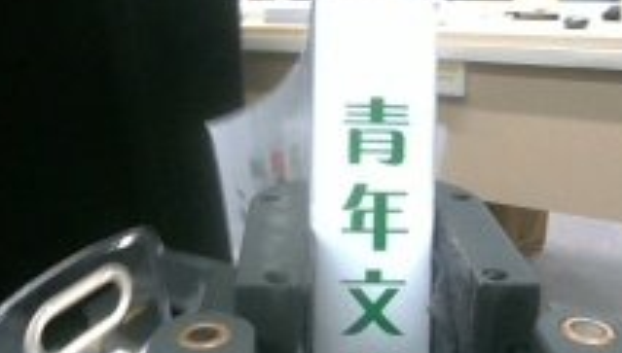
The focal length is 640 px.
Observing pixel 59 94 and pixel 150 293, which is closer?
pixel 150 293

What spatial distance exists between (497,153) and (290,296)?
59.37 inches

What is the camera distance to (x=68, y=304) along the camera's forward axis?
1.204ft

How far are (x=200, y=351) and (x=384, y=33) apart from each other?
0.054 m

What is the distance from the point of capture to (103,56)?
137.3cm

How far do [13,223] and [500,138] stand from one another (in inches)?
42.51

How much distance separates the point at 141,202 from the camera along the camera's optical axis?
4.910 ft

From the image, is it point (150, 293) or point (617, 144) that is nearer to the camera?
point (150, 293)

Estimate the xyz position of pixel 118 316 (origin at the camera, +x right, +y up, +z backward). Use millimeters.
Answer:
(-123, -89, -401)

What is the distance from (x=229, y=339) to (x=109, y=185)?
4.773 ft

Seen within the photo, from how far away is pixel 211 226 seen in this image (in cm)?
151.3

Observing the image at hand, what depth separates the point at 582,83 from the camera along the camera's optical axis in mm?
1356

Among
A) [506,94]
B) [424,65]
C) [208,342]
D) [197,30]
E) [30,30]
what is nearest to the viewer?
[208,342]

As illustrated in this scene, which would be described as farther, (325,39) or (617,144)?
(617,144)

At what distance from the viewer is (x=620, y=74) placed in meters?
1.313

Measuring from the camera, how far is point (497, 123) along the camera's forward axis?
1487 millimetres

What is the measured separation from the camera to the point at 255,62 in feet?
5.768

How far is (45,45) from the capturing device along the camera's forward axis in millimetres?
1254

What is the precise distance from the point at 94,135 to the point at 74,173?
0.313 feet

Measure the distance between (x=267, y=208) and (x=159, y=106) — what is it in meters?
1.382

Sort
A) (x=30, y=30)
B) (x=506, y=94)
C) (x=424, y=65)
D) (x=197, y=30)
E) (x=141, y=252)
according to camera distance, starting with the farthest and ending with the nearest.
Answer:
(x=506, y=94) → (x=197, y=30) → (x=30, y=30) → (x=141, y=252) → (x=424, y=65)

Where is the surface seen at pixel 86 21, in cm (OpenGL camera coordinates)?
(-46.8, 32.1, -131.9)

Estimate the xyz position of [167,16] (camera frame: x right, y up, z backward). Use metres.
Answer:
(-0.299, 0.334, -1.327)
